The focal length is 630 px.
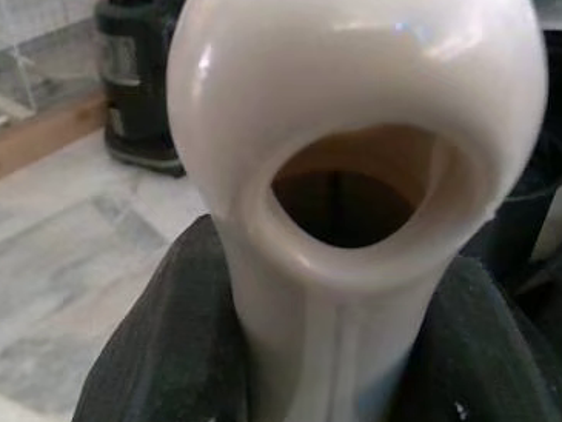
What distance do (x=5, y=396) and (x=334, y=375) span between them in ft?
3.569

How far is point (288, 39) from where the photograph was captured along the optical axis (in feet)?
0.205

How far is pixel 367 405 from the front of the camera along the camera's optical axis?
0.074 metres

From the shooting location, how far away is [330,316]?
0.061 meters

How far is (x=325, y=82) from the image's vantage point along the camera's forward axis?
2.49 inches

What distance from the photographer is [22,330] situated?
44.59 inches

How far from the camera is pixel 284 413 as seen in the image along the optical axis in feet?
0.250

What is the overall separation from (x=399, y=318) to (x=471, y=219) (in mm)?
12

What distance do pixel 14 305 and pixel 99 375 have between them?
1221 mm

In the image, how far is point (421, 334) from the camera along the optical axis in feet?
0.236

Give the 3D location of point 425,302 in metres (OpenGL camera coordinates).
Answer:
(0.015, -0.009, -0.065)

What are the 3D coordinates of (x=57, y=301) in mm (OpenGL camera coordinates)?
(-420, -169, -1191)

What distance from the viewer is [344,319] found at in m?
0.062

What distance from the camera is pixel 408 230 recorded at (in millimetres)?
61

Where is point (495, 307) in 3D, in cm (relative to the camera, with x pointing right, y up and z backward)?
(2.5, -1.1, -7.3)
